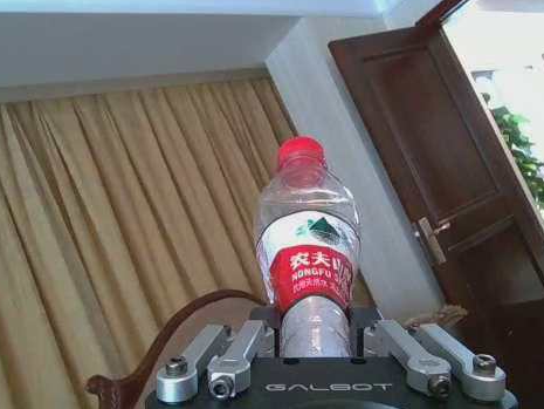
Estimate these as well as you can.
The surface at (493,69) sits 2.63 m from the camera.
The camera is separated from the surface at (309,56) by 2.57 m.
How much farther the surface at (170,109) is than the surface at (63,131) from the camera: 0.42 m.
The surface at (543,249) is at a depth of 2.54 m.
